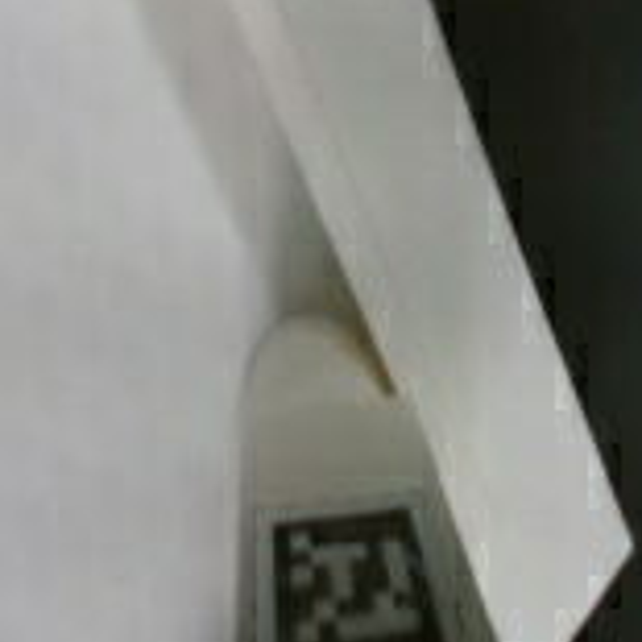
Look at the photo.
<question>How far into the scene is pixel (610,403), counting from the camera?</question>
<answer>15.5 cm</answer>
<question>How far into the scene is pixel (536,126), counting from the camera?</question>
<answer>14.4 cm</answer>
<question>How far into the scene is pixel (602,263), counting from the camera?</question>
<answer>15.0 cm</answer>
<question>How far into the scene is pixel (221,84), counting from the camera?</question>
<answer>13.2 cm</answer>
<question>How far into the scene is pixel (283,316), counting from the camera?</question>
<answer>14.0 cm</answer>
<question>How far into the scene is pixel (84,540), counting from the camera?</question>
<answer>14.1 cm</answer>
